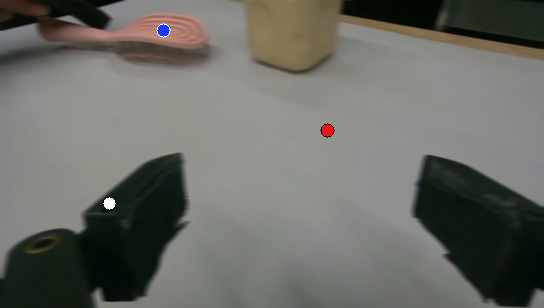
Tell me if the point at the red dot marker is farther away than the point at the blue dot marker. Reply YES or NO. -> NO
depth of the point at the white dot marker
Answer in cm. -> roughly 6.2 centimeters
